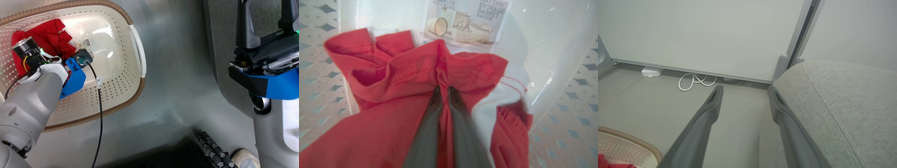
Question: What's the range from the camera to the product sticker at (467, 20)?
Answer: about 9.2 centimeters

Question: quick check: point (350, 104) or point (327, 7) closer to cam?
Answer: point (327, 7)

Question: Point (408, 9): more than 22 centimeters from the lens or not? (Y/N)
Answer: N

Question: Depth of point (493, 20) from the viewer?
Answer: about 9.0 centimeters

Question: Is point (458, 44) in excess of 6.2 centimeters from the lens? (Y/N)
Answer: Y

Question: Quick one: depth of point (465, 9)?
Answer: about 8.9 centimeters

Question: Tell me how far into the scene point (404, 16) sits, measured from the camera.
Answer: about 9.5 centimeters

